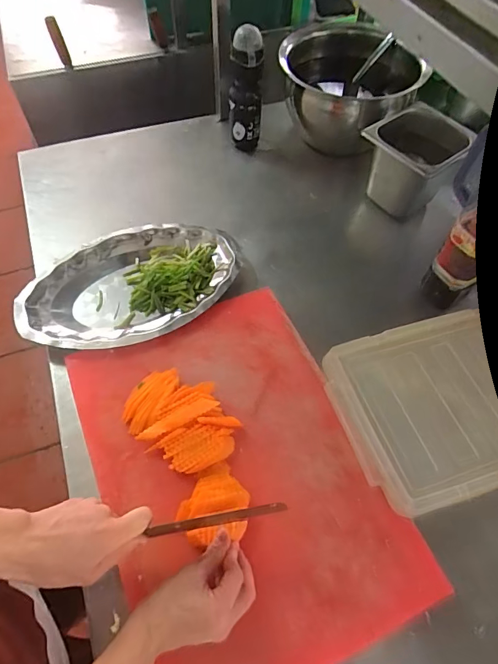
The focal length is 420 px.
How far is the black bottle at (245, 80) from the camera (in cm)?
87.5
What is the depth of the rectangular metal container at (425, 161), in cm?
80.4
